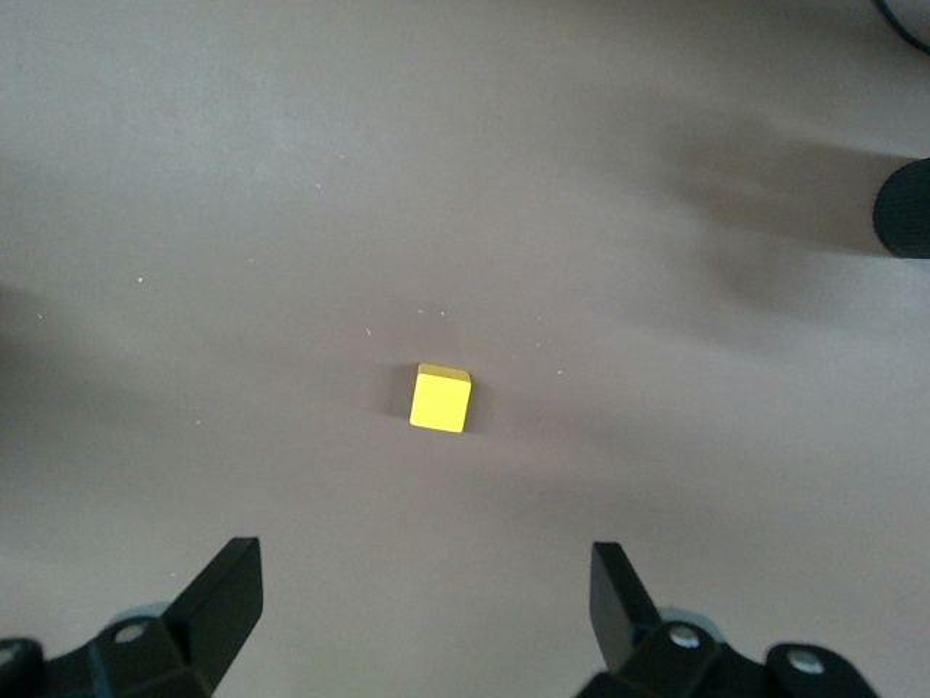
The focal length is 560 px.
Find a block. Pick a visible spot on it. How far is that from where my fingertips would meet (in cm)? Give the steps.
Where the fingertips would meet: pixel (431, 556), depth ~ 16.4 cm
Block: pixel (443, 388), depth ~ 51.7 cm
Ahead = object depth - fingertip depth = 51.7 - 16.4 = 35.3 cm
Right of the fingertips ~ -1.2 cm
Down from the fingertips ~ -2.5 cm
Distance = sqrt(ahead**2 + right**2 + down**2) = sqrt(35.3**2 + (-1.2)**2 + (-2.5)**2) = 35.4 cm
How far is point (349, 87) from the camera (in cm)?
50.8
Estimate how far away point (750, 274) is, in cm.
56.0
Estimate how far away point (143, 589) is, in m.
0.590
